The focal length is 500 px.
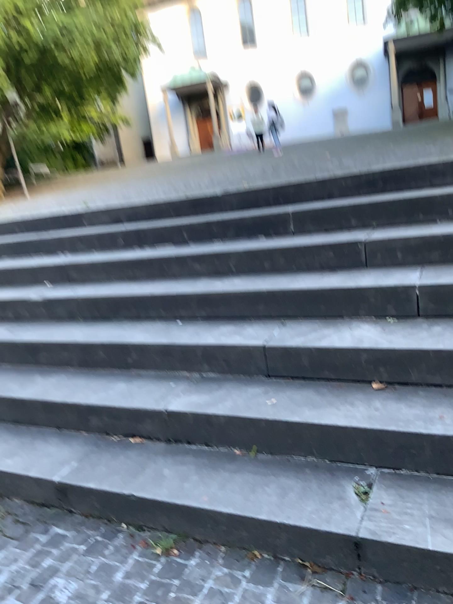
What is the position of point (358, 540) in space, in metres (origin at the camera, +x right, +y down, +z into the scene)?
(0.37, 0.68, 1.40)

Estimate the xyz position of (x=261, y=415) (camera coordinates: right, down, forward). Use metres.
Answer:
(0.13, 0.44, 1.83)

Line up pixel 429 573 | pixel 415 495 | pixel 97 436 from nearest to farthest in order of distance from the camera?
1. pixel 429 573
2. pixel 415 495
3. pixel 97 436

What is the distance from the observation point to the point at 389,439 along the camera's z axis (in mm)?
1629

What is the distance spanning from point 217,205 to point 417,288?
1.58 metres

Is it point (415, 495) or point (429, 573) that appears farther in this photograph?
point (415, 495)

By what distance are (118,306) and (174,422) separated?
3.11 feet

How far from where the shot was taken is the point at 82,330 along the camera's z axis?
104 inches

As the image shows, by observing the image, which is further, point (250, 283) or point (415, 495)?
point (250, 283)

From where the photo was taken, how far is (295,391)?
6.35 ft

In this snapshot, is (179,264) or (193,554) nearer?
(193,554)

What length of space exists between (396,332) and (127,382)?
1177 millimetres

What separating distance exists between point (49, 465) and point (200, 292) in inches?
42.7

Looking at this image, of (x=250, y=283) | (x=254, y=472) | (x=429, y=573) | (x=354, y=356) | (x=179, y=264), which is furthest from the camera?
(x=179, y=264)

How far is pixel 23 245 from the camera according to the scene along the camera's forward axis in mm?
3736

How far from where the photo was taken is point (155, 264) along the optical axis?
2.98 metres

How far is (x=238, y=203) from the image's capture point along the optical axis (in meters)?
3.26

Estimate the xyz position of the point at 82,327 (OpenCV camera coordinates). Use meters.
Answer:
(-0.75, 0.17, 2.66)

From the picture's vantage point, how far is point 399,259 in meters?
2.34

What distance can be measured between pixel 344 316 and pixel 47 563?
1461 mm

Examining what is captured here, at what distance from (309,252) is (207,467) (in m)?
1.27

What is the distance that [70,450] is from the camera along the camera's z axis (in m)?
2.04

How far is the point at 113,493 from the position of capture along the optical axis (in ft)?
5.85
